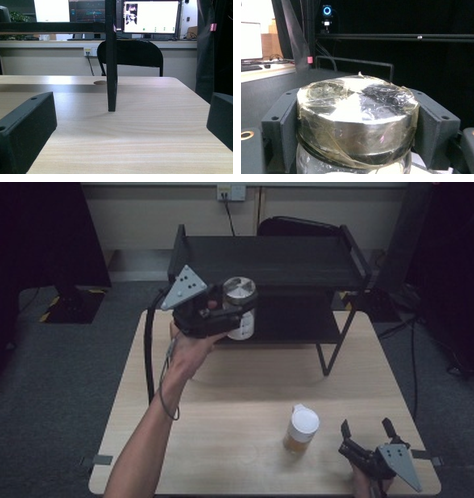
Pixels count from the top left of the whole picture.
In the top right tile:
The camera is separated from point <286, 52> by 186.0 cm.
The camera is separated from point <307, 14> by 136.2 cm.
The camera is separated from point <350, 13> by 136.2 cm.
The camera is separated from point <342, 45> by 154.5 cm.
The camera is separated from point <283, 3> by 131.9 cm.
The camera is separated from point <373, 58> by 139.0 cm.
